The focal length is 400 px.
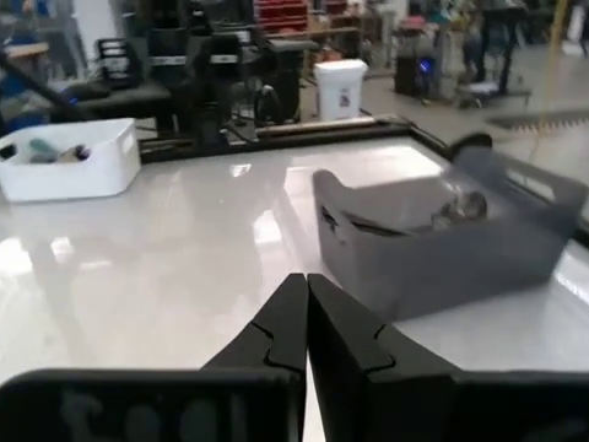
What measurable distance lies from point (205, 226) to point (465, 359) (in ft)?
1.010

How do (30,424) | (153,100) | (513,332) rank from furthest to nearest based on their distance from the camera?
(153,100) → (513,332) → (30,424)

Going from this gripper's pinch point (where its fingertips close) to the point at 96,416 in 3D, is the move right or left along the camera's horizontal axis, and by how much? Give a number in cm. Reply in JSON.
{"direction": "left", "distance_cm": 2.1}

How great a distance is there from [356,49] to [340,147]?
3.862m

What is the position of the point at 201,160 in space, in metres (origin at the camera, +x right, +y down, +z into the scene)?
(-0.164, -0.106, 0.695)

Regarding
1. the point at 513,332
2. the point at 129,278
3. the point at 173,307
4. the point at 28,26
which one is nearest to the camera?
the point at 513,332

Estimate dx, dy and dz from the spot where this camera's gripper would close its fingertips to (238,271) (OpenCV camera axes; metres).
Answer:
(-0.057, 0.030, 0.275)

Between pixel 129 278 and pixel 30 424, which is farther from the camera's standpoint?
pixel 129 278

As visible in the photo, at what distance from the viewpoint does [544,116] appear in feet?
11.076

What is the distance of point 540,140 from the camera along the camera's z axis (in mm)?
2977

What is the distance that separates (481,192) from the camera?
1.332 feet

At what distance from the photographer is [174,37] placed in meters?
0.505

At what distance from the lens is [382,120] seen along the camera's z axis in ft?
2.579

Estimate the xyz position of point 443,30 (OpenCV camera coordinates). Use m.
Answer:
(1.431, -1.840, 3.952)

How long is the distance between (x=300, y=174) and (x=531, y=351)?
1.294 ft

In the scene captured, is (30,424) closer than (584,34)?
Yes

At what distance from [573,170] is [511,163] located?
2573mm

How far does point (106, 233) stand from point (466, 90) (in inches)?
164.89

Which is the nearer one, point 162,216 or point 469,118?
point 162,216

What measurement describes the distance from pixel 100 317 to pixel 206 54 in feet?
1.151

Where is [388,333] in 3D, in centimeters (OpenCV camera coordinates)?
(1.7, 2.0, 7.3)

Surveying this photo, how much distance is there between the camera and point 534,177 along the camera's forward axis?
348 millimetres

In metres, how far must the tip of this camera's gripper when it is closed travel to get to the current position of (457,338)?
0.230

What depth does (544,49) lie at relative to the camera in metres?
4.255

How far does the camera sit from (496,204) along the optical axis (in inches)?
15.17

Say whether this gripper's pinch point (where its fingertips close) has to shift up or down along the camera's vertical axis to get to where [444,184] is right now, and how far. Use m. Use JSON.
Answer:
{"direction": "up", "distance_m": 0.057}

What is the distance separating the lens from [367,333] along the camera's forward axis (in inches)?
2.84
